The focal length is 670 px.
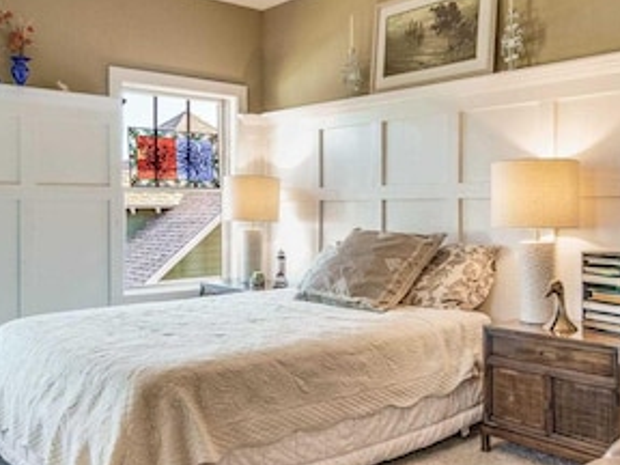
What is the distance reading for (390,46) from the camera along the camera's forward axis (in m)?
4.51

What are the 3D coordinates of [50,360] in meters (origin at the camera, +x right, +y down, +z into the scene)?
(-1.03, 0.51, 2.73)

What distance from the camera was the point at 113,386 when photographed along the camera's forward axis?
2.35 meters

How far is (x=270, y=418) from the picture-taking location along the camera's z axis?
8.36 feet

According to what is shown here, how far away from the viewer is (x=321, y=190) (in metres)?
4.89

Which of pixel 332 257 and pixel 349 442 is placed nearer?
pixel 349 442

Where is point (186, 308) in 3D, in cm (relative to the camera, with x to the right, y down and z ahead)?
(-66, 41, 364)

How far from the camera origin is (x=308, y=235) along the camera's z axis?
501 centimetres

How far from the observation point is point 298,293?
4018 millimetres

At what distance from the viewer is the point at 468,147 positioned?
3954 mm

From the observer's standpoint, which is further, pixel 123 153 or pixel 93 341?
pixel 123 153

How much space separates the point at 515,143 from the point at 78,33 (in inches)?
117

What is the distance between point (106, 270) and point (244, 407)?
2.57 m

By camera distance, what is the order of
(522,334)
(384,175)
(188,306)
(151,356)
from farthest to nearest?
(384,175)
(188,306)
(522,334)
(151,356)

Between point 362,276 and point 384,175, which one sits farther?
point 384,175

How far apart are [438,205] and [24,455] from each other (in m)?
2.60

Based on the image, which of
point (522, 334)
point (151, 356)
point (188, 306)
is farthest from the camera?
point (188, 306)

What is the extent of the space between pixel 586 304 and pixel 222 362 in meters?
1.76

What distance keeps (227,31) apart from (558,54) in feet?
9.03

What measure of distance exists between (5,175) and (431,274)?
2721mm

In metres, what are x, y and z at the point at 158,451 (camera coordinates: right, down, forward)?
(-0.51, 0.74, 2.28)

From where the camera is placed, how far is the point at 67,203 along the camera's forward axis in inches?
180

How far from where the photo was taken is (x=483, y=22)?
393cm
